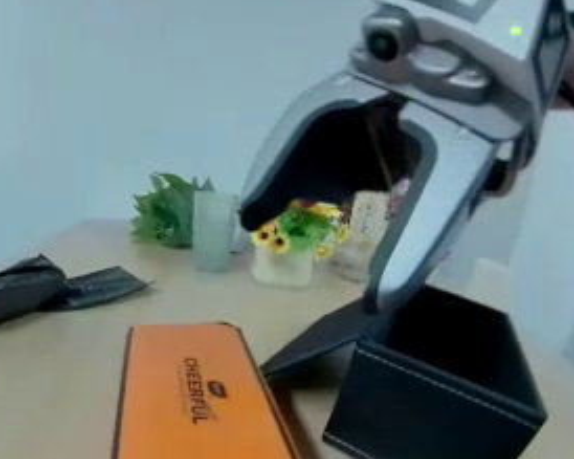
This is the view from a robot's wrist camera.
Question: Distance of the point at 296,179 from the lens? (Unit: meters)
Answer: 0.212 m

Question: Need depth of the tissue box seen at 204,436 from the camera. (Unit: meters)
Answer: 0.108 m

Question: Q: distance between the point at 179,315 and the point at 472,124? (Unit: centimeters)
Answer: 34.0 cm

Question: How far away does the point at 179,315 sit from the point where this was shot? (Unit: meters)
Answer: 0.360 m

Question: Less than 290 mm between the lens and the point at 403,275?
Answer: yes

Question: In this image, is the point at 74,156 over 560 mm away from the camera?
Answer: yes

